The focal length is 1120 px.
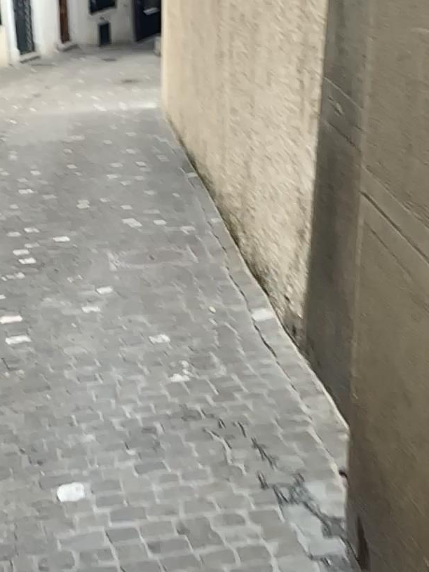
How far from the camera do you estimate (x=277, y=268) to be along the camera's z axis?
16.0ft

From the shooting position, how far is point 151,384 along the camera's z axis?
427cm

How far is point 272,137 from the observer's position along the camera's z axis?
4866 millimetres

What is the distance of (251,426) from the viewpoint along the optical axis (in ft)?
12.5

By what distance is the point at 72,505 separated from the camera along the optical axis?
3295 millimetres
